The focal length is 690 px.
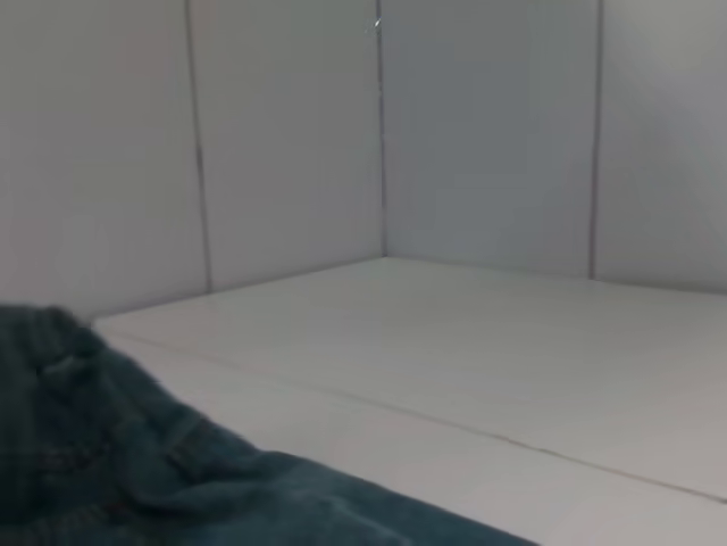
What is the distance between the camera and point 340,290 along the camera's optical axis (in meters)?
0.967

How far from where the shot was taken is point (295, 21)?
3.282ft

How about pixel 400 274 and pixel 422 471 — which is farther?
pixel 400 274

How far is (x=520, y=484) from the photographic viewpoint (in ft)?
1.319

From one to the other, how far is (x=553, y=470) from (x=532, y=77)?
0.707 meters

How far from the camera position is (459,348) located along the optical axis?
0.689 metres

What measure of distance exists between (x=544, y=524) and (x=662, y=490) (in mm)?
84

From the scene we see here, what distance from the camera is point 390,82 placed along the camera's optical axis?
3.716 ft

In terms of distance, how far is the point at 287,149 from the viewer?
1014mm

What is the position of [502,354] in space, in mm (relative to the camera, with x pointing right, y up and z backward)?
(128, -77, -668)

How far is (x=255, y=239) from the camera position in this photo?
0.990 meters

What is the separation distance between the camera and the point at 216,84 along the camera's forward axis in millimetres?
911

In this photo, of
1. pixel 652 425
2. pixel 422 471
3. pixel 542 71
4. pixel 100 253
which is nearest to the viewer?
pixel 422 471

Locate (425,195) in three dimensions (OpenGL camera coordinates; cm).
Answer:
(9.0, 13.1, -113.2)

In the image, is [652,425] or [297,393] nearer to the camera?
[652,425]

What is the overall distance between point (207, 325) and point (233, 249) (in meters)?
0.196

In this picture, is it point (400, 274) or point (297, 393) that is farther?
point (400, 274)

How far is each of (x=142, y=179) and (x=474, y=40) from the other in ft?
1.724

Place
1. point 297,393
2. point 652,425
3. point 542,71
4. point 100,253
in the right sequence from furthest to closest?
point 542,71, point 100,253, point 297,393, point 652,425

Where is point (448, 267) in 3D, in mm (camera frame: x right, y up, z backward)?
(126, 11, -1124)

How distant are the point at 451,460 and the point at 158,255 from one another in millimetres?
564

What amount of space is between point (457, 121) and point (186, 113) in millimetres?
416

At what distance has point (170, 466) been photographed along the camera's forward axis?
1.205 feet
